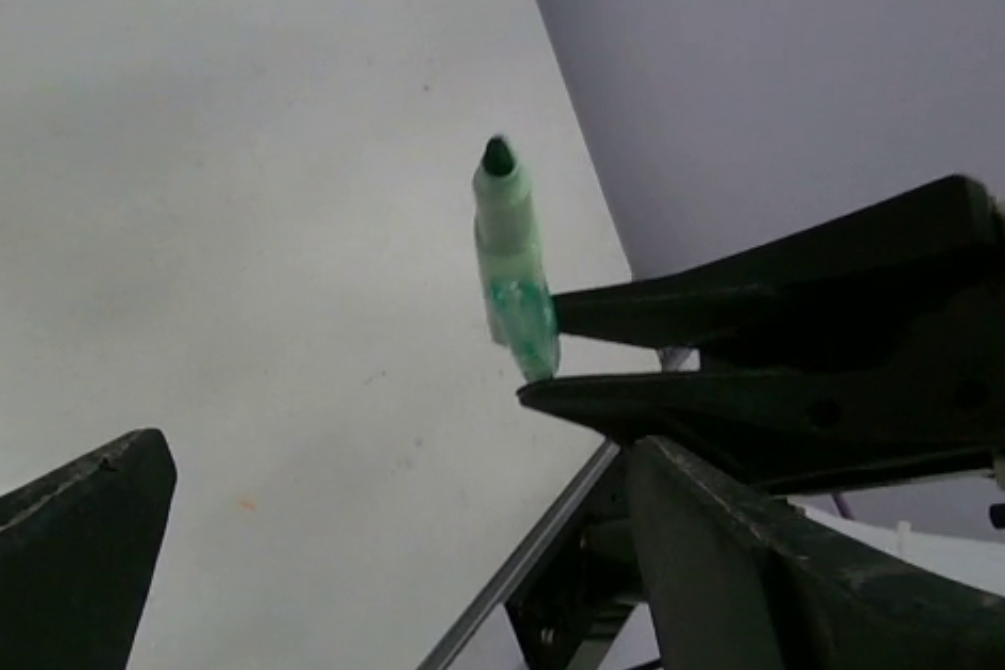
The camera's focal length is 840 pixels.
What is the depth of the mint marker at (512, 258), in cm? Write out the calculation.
True size ≈ 1.3 cm
Edges: (479, 265), (540, 254)
Size in pixels = √((540 - 479)² + (265 - 254)²) = 62 px
Distance from the camera = focal length × true size / size in pixels = 840 × 1.3 / 62 = 17.6 cm
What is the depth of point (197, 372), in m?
0.391
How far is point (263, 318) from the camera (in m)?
0.425
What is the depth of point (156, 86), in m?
0.395
